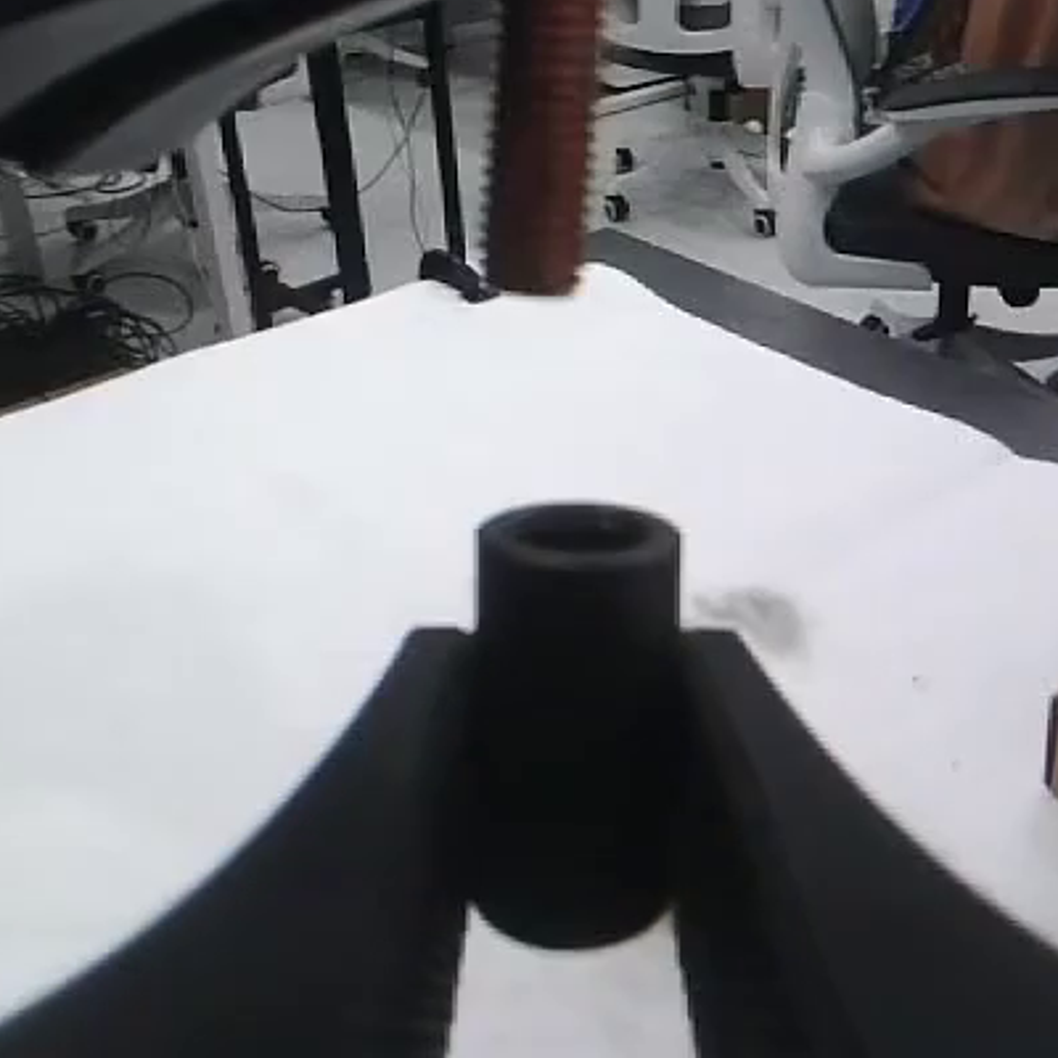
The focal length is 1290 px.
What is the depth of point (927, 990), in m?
0.066
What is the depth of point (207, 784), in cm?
48.2
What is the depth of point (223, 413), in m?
0.739
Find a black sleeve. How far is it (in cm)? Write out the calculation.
Location: (575, 577)
Edge pixels: (577, 503), (577, 948)
Span in the image = 948 − 503 = 445 px
Physical span ≈ 3.7 cm
Distance = focal length × physical span ÷ span in the image = 1290 × 3.7 ÷ 445 = 10.7 cm
